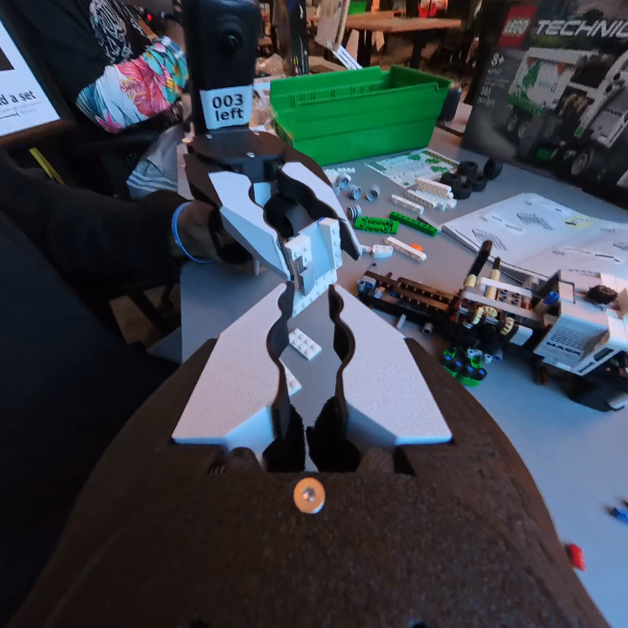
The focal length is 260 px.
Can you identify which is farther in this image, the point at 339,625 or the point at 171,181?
the point at 171,181

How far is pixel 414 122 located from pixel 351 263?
36.8 centimetres

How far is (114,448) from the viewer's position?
2.41 inches

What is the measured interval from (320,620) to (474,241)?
365mm

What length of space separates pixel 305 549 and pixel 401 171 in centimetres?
53.6

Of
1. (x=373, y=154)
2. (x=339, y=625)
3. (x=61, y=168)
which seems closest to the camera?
(x=339, y=625)

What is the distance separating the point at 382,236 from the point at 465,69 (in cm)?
523.5

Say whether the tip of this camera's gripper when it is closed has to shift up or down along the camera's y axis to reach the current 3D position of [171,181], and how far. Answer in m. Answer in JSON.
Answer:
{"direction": "up", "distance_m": 0.442}

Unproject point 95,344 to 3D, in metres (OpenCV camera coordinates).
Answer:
(-0.198, 0.027, 0.239)

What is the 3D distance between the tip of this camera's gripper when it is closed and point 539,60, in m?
0.526

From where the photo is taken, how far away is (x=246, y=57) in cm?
17.8

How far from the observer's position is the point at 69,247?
12.14 inches

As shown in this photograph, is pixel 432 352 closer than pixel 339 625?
No

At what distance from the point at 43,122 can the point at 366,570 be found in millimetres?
713

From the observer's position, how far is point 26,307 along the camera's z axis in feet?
0.620

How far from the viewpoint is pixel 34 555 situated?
152 millimetres

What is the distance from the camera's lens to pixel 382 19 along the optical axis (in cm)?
278.9

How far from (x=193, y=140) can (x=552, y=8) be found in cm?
50.9

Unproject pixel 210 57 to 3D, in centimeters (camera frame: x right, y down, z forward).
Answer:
(-6.7, -16.4, 16.9)

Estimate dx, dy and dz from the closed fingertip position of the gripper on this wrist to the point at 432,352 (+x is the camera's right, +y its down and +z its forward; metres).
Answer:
(0.104, 0.049, 0.077)

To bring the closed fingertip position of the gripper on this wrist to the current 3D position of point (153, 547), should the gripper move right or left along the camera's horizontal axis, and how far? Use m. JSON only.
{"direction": "left", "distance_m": 0.026}

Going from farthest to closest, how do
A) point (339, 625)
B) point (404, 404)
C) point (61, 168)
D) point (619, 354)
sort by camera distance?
point (61, 168) > point (619, 354) > point (404, 404) > point (339, 625)

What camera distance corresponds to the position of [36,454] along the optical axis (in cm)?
16.8

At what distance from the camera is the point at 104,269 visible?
33.3 cm

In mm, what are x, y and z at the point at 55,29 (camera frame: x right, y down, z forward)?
(-565, -621, 576)

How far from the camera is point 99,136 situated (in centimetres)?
76.4

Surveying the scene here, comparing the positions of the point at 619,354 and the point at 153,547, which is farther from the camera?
the point at 619,354
